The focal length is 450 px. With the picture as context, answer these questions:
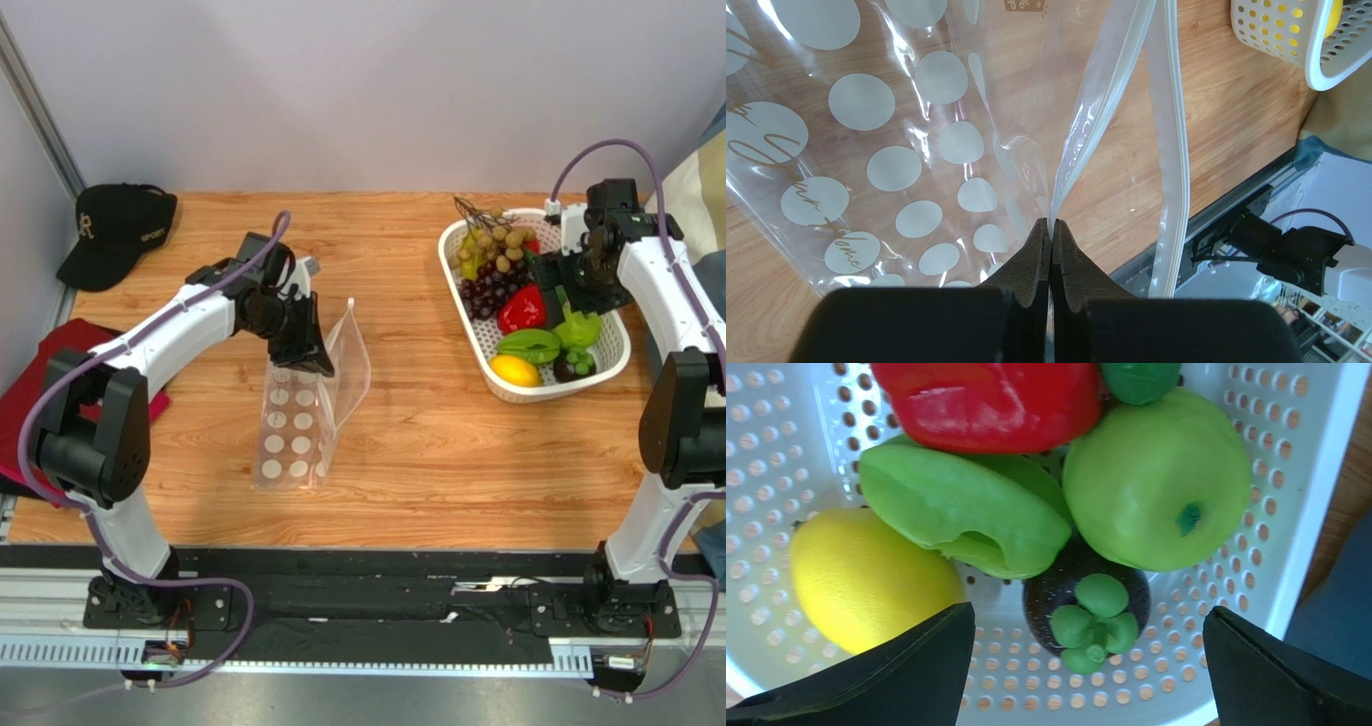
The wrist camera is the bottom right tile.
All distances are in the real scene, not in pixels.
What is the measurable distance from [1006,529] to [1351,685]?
5.68 inches

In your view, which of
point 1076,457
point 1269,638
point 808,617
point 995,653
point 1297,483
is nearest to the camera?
point 1269,638

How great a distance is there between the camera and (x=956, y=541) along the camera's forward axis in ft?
0.670

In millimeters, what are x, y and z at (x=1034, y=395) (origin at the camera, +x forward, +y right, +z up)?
(163, -5, 53)

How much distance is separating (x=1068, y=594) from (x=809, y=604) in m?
0.113

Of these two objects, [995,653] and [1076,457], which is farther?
[995,653]

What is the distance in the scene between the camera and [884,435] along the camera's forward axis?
235 mm

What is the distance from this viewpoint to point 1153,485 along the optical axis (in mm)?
164

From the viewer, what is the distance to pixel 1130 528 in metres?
0.171

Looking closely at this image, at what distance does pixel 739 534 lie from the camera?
195mm

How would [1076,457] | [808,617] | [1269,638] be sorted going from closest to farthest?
[1269,638] → [1076,457] → [808,617]

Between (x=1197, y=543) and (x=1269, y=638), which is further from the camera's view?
(x=1197, y=543)

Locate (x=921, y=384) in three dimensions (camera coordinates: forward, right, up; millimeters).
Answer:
(172, -46, 59)

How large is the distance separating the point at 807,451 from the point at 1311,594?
0.945ft

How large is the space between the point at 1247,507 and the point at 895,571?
155mm

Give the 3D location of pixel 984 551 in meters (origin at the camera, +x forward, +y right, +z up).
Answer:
(0.206, -0.028, -0.003)

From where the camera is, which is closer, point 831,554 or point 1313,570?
point 831,554

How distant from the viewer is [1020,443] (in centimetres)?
17.7

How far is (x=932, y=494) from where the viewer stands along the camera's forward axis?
19.4 cm

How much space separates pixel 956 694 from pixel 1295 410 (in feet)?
0.509

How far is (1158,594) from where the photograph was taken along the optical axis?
0.262 metres

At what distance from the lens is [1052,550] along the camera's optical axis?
0.668ft
